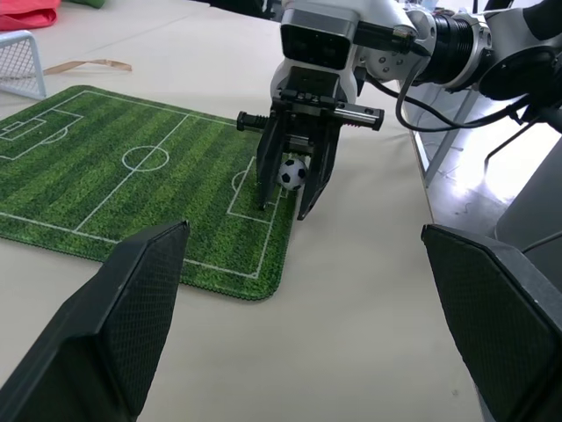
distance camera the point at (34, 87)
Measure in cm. 32.8 cm or so.
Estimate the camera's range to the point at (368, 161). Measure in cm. Maybe 32.2 cm.
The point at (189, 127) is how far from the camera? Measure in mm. Close to 312 mm.
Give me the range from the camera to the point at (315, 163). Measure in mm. Depth: 235 mm.
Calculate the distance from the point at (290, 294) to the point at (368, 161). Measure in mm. Just about 179 mm.
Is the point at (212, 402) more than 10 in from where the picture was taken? No
